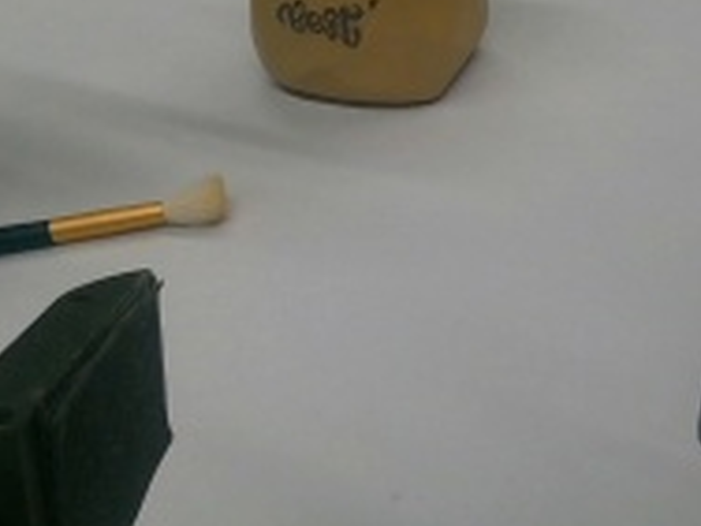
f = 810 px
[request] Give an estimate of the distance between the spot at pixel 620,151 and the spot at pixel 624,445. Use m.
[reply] 0.110 m or so.
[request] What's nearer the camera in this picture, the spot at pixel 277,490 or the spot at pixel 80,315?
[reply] The spot at pixel 80,315 is closer to the camera.
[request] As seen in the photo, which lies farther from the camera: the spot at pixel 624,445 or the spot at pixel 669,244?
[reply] It would be the spot at pixel 669,244.
